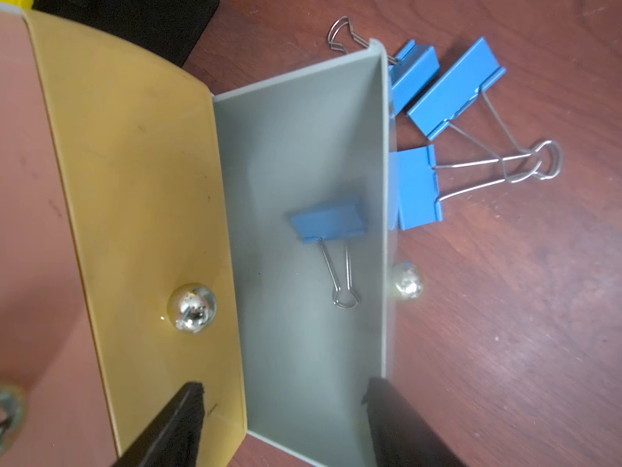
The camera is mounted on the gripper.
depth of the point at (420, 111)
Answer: 18.9 cm
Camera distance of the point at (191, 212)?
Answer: 12.7 cm
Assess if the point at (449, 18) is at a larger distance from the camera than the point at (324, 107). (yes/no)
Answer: yes
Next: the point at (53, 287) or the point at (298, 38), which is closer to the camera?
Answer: the point at (53, 287)
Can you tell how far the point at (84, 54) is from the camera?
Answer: 8.6 cm
